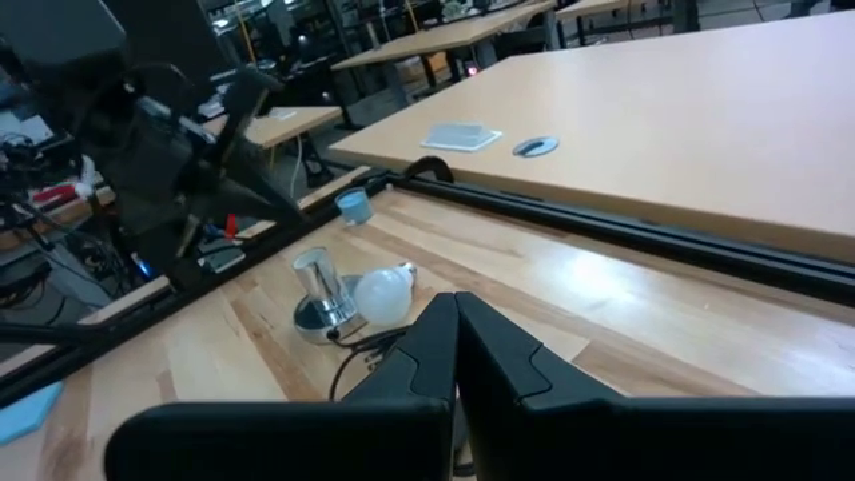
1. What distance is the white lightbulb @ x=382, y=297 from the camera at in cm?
42.9
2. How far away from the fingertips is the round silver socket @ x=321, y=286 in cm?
37.1
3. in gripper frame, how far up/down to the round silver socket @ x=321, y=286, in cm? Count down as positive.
15.4
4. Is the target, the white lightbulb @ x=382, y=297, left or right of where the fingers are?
left
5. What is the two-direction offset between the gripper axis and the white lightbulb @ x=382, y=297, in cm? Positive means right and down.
(-5.3, 15.1)
